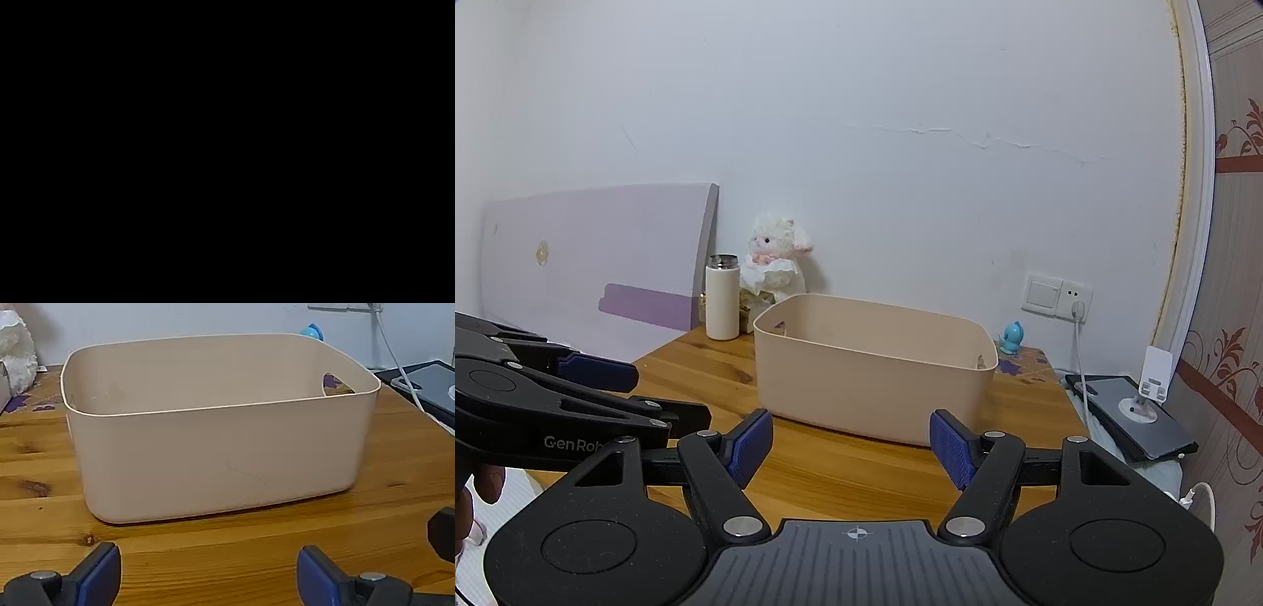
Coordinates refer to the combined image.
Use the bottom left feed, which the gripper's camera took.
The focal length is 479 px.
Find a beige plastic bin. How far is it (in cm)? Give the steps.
Location: (217, 438)
Endpoints: (71, 440), (375, 405)
Size in pixels = sqrt((375 - 71)^2 + (440 - 405)^2) = 306 px
Actual size ≈ 27.3 cm
Depth = focal length * actual size / size in pixels = 479 * 27.3 / 306 = 42.7 cm
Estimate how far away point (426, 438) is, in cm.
59.9
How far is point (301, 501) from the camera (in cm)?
47.1
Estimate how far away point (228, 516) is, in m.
0.448
